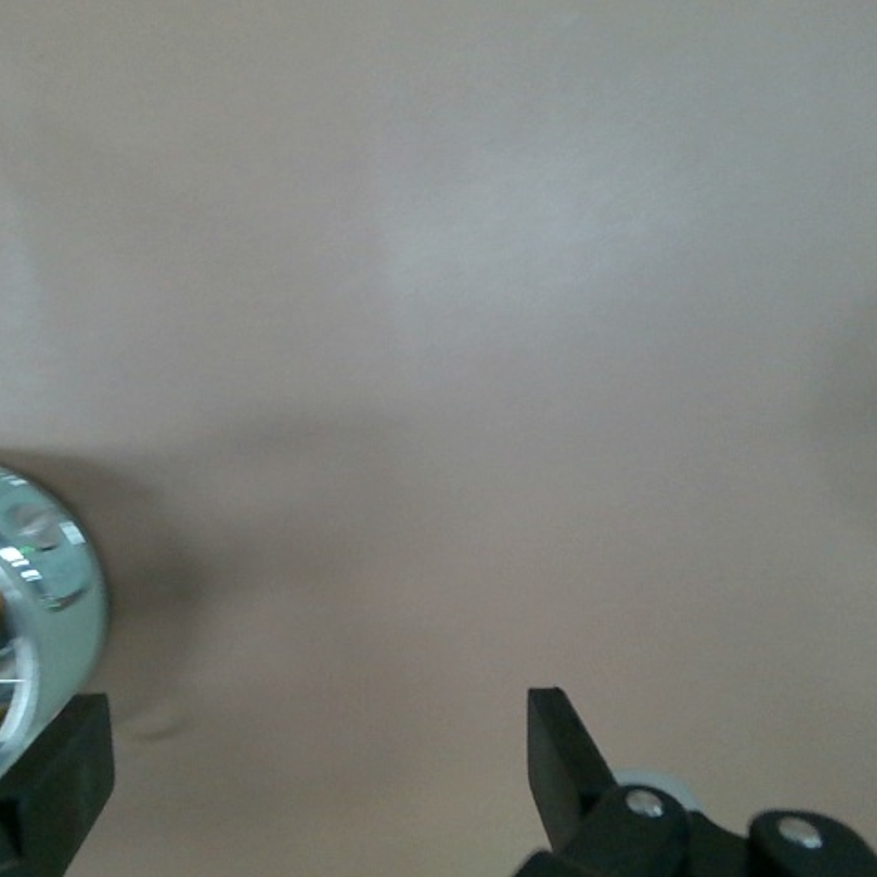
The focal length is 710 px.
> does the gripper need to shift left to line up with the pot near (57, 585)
yes
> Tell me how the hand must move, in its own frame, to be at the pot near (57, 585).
left by 216mm / down by 87mm / forward by 348mm
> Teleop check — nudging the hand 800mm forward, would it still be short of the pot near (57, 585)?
no
